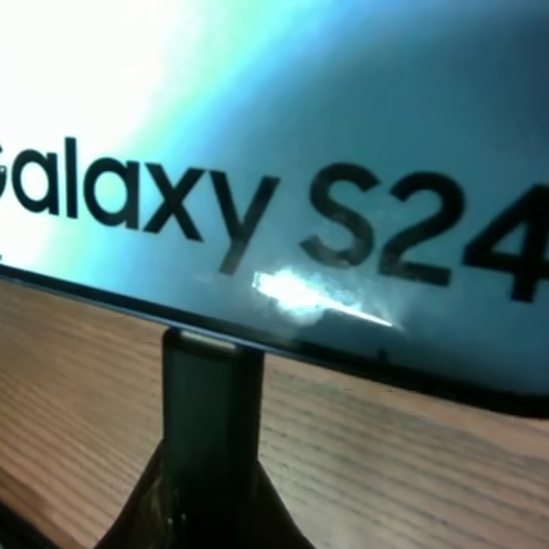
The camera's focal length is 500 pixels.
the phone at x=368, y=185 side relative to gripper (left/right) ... right
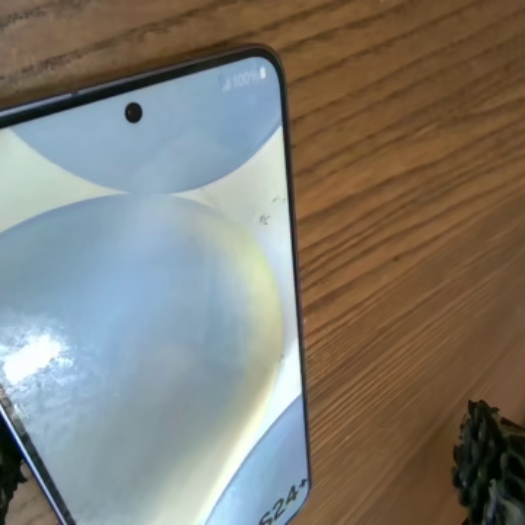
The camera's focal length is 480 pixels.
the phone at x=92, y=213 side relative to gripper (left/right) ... left
